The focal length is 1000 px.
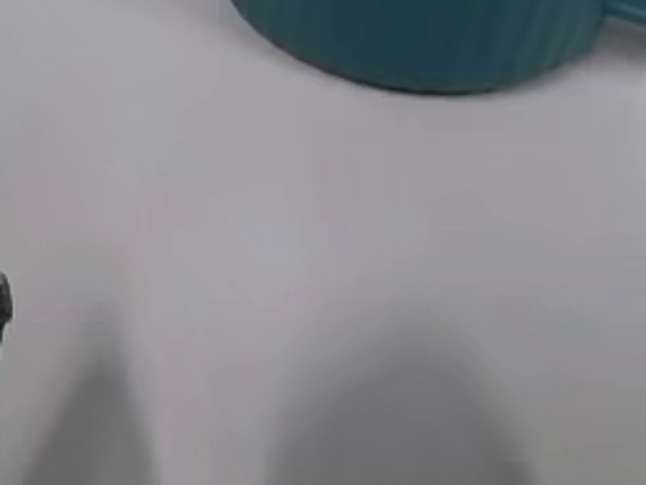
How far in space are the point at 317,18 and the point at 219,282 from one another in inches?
2.10

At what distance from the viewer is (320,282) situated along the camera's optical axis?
5.72 inches

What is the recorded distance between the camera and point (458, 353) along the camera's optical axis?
139 millimetres

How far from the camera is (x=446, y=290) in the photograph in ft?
0.483

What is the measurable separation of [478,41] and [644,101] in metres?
0.040

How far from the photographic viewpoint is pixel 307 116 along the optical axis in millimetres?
172

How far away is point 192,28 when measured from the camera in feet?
0.610

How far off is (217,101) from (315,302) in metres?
0.047

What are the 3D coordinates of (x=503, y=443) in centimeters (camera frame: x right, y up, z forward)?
(2.3, -2.6, 13.0)

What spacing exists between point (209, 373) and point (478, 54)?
7.4 centimetres

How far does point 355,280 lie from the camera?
0.147 meters

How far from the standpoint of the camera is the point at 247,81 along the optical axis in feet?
0.581

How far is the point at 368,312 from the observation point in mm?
142

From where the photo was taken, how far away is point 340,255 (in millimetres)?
150

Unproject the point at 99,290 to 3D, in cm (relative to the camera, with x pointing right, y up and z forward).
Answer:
(-3.2, -0.7, 13.8)

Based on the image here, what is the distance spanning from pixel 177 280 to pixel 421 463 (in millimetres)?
43

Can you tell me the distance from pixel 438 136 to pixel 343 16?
1.04 inches

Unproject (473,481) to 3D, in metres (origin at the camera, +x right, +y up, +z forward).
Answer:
(0.019, -0.030, 0.126)
